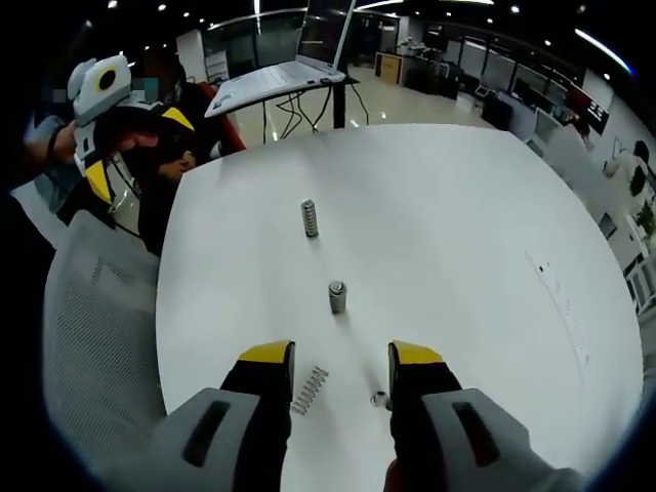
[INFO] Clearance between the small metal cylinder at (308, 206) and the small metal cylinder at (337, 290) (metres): 0.094
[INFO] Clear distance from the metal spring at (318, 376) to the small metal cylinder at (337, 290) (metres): 0.058
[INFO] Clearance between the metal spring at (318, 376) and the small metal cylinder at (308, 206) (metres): 0.154
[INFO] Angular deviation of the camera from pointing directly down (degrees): 36
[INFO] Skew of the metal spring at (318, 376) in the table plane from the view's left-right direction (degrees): 62
